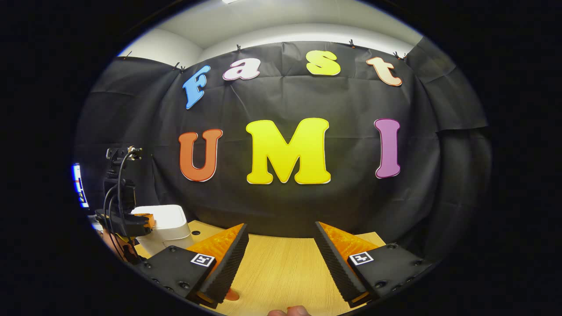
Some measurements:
what depth is the surface at (326, 108) at
(a) 132mm
(b) 559mm
(c) 272mm
(d) 1151mm
Answer: b
what depth is the surface at (297, 187) at
(a) 1030mm
(b) 1911mm
(c) 555mm
Answer: c
what depth is the surface at (214, 109) at
(a) 194mm
(b) 351mm
(c) 1140mm
(d) 632mm
Answer: d
what depth is the surface at (399, 183) at
(a) 512mm
(b) 246mm
Answer: a
what depth is the surface at (192, 195) at
(a) 5073mm
(b) 2521mm
(c) 1253mm
(d) 623mm
Answer: d
what depth is the surface at (246, 157) at
(a) 1131mm
(b) 586mm
(c) 4208mm
(d) 2182mm
Answer: b
